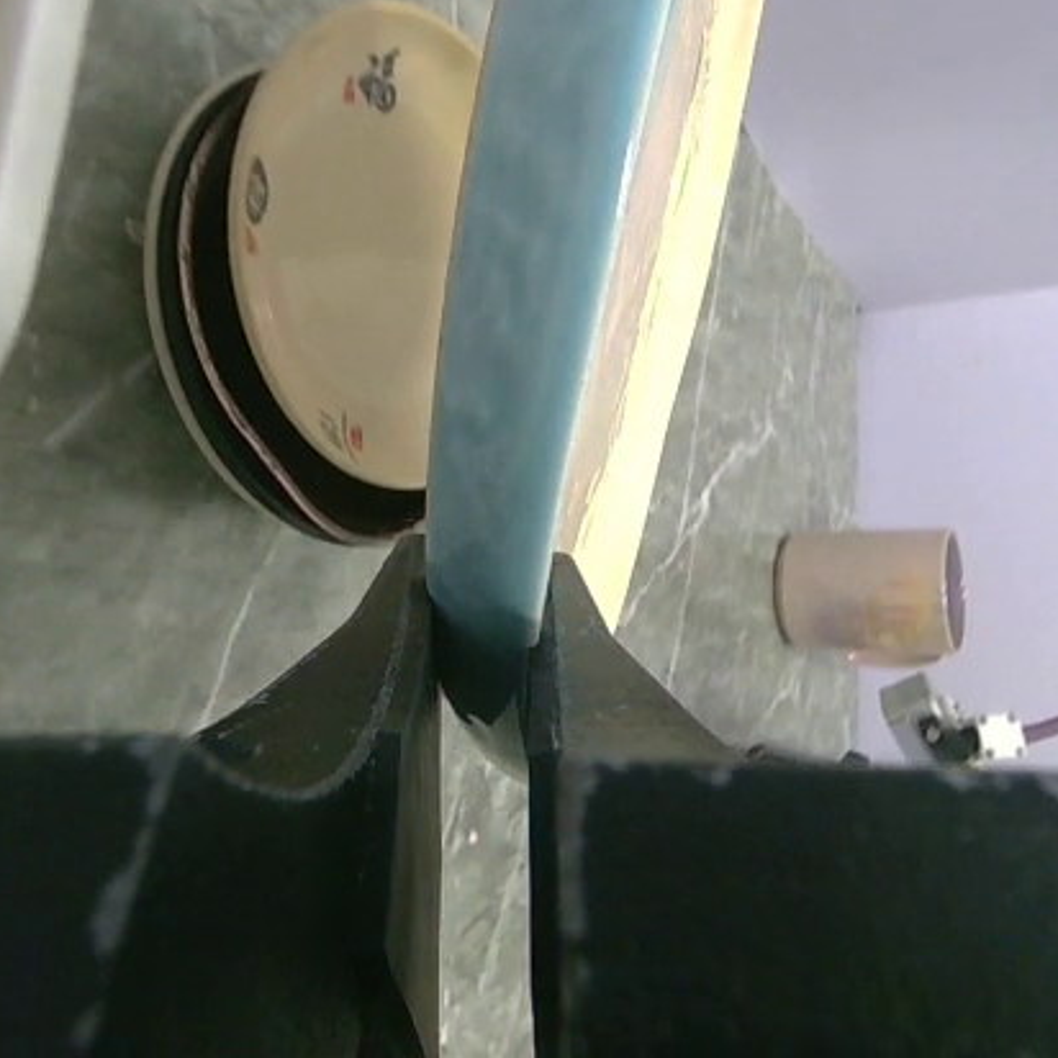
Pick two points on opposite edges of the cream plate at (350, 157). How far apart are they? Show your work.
Real span ~ 13.2 cm
Opposite edges: (313, 445), (371, 4)
Apparent span = sqrt((371 - 313)**2 + (445 - 4)**2) = 445 px
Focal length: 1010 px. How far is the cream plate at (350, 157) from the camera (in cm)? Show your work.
Depth = focal length * real span / apparent span = 1010 * 13.2 / 445 = 30.0 cm
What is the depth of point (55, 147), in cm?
16.3
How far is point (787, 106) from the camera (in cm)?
70.3
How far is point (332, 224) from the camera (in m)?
0.311
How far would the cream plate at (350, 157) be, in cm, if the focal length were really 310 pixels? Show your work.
Depth = focal length * real span / apparent span = 310 * 13.2 / 445 = 9.2 cm
